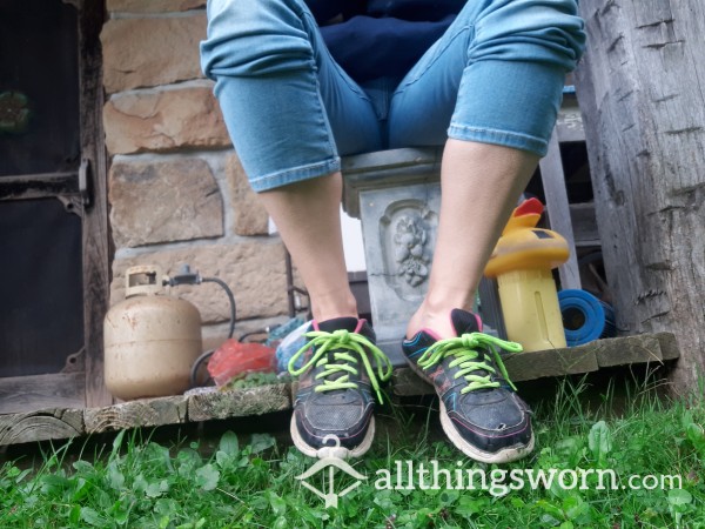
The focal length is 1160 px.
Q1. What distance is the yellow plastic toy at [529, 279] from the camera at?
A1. about 113.2 inches

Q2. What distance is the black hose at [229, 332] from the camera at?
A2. about 141.0 inches

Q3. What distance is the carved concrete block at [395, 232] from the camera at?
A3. about 111.8 inches

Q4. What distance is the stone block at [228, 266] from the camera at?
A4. about 142.8 inches

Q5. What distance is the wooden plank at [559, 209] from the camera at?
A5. about 155.1 inches

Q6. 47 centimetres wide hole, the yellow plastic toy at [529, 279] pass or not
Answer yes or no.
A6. yes

